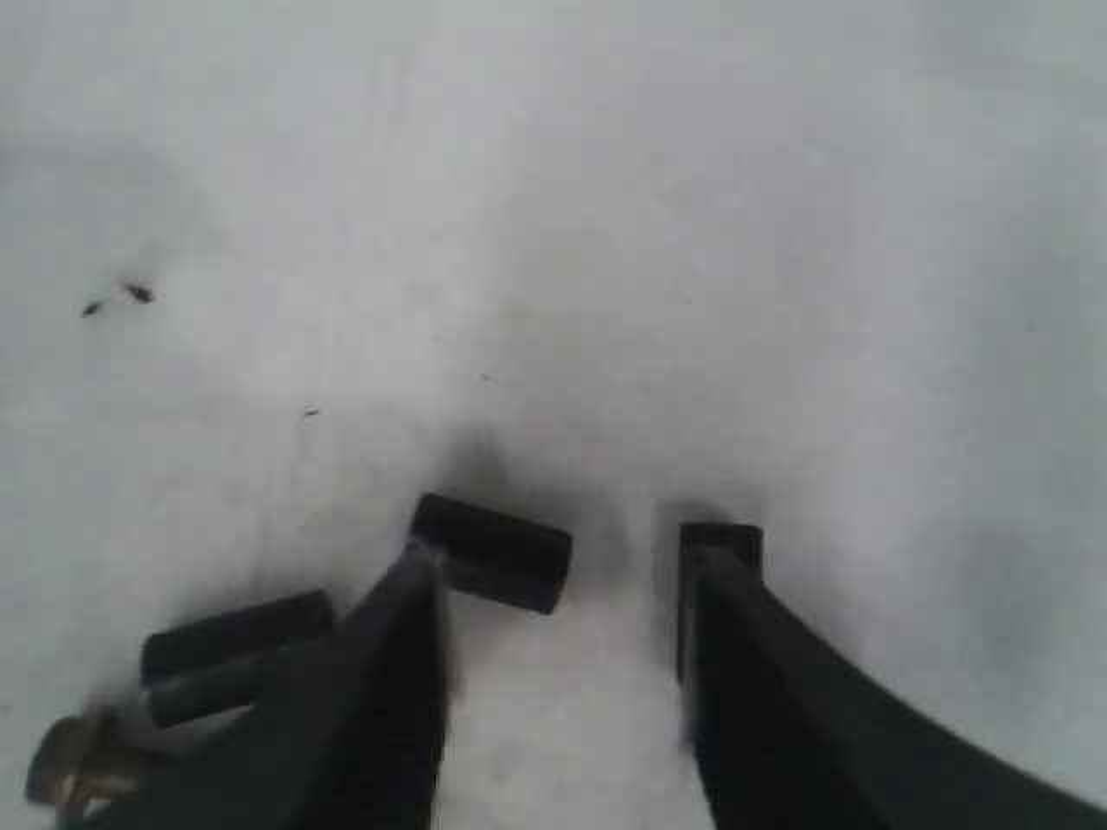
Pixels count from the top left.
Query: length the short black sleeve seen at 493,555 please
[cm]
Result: 3.3
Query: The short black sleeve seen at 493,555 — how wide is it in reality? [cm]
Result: 1.8
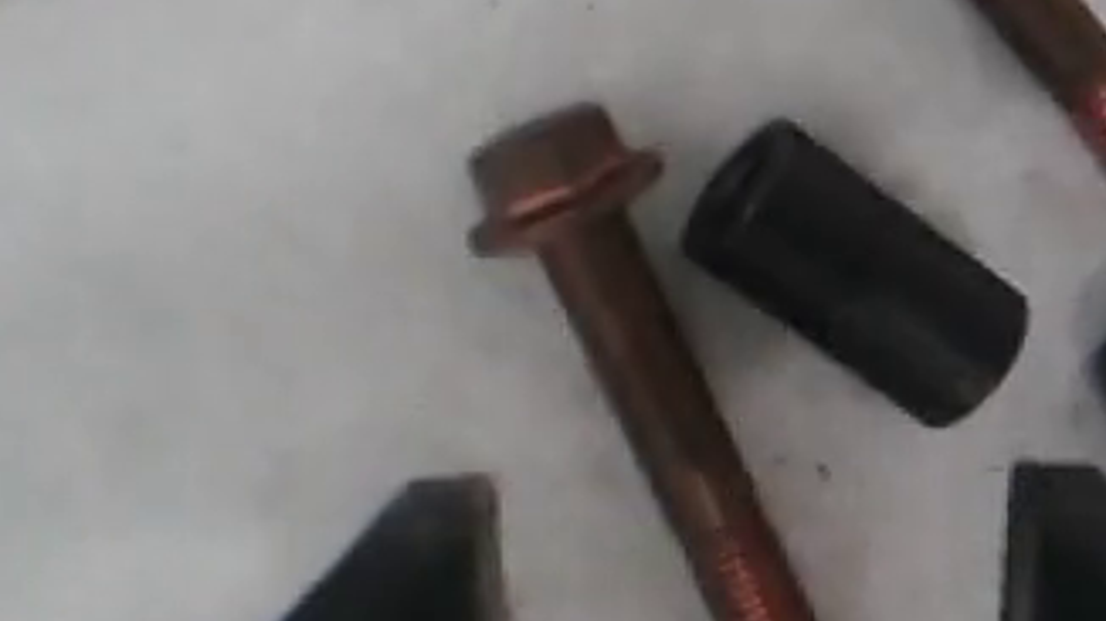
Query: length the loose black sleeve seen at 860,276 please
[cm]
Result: 3.7
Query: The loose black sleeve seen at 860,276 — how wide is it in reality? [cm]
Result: 1.7
